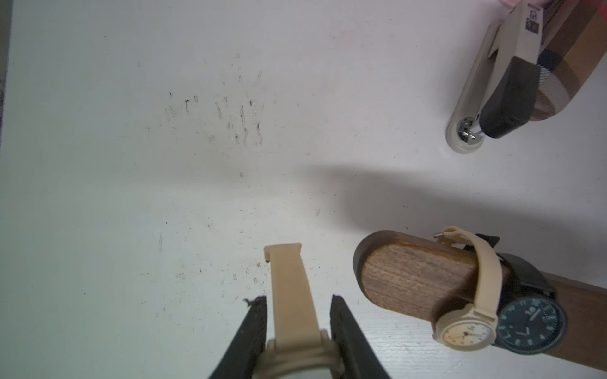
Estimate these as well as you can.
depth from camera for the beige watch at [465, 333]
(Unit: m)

0.14 metres

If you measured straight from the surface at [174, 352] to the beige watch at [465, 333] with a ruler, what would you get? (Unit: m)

0.26 metres

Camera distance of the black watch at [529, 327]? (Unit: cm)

13 centimetres

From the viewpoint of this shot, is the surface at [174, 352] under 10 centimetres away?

no

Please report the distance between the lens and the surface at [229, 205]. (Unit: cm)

23 centimetres

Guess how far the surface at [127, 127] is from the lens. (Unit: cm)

24 centimetres

